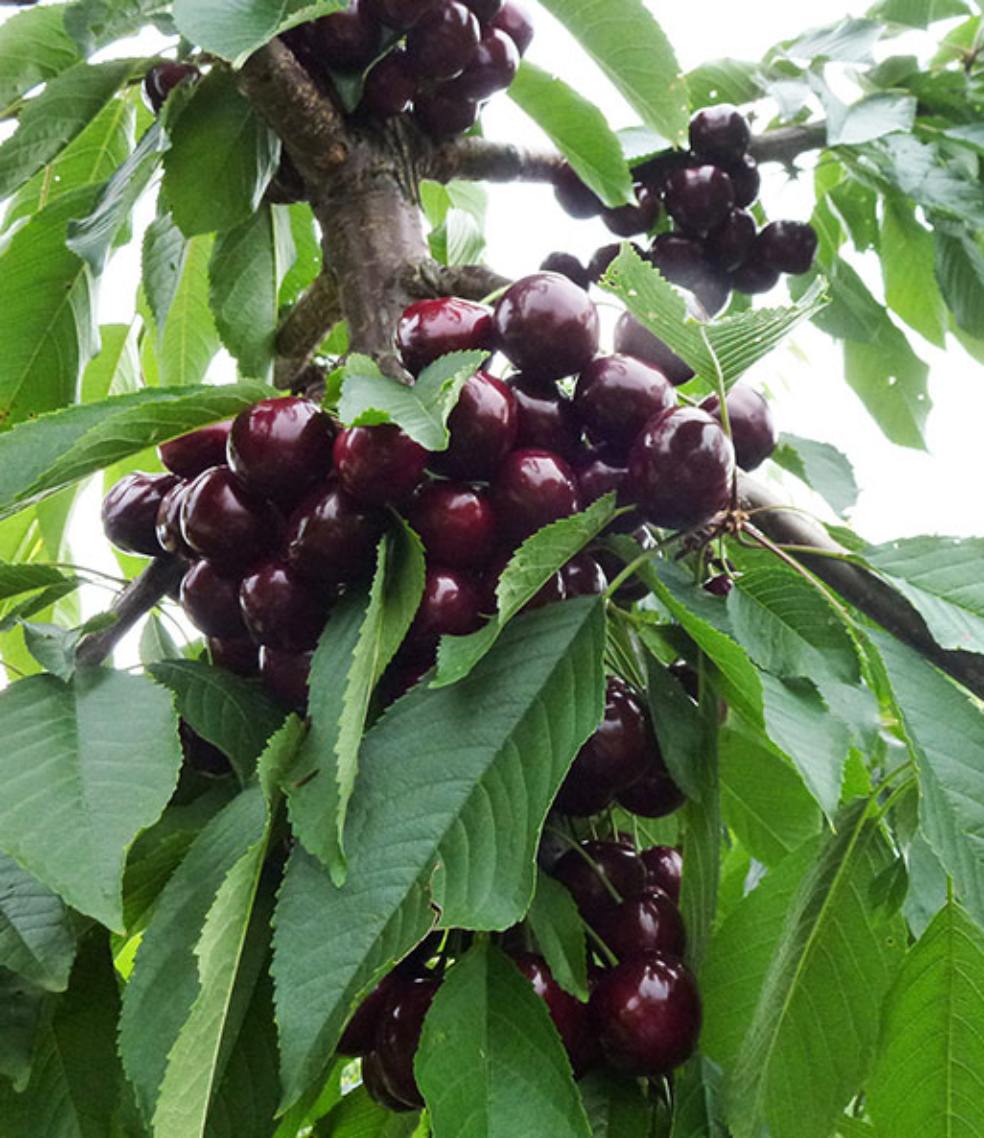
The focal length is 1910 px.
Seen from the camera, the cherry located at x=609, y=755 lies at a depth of 43.4 cm.
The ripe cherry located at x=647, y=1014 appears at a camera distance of 41.5 cm.
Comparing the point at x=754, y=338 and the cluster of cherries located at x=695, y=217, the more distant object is the cluster of cherries located at x=695, y=217.
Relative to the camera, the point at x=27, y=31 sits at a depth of 60.3 cm.
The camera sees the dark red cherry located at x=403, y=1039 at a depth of 41.9 cm.
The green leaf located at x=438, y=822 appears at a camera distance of 38.1 cm.
